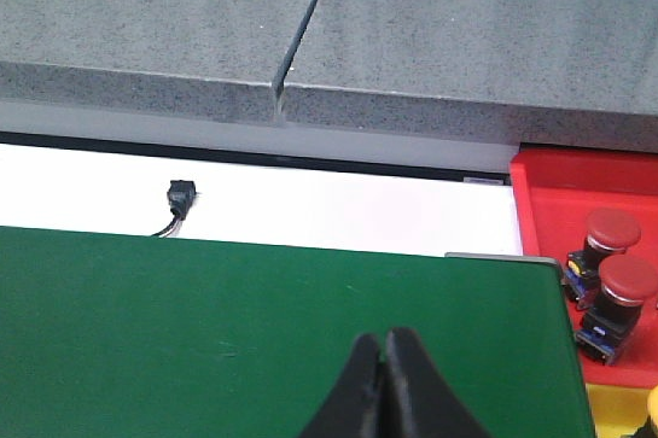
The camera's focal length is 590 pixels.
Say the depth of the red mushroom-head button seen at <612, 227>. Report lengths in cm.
The estimated depth of the red mushroom-head button seen at <612, 227> from the camera is 41.9 centimetres.
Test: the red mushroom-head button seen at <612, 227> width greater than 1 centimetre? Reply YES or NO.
YES
